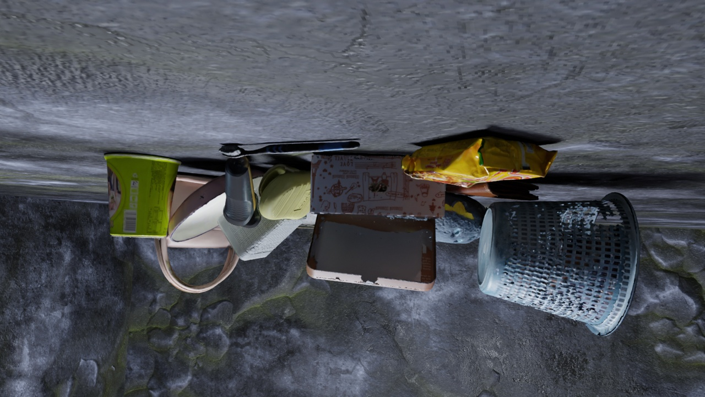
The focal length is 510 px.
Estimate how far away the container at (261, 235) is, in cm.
87.5
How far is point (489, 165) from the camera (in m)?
0.508
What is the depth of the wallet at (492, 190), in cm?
86.1
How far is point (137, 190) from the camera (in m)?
0.725
